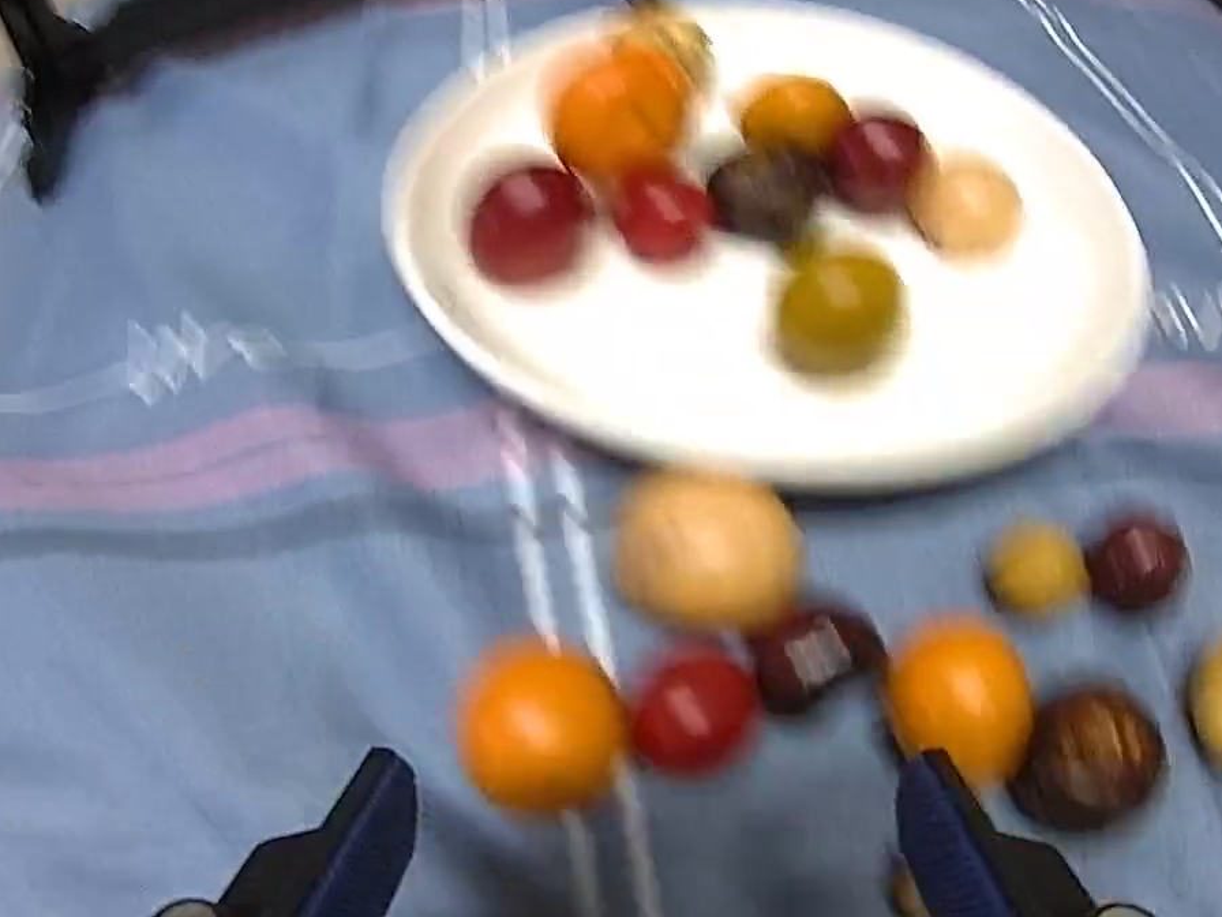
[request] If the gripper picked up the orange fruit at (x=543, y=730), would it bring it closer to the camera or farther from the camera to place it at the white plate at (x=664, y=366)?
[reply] Farther.
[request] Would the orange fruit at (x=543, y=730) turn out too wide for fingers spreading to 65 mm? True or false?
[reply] False.
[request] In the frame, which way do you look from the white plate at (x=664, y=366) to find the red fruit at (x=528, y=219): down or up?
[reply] Up.
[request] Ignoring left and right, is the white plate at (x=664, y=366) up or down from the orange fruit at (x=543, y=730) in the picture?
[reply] Up.
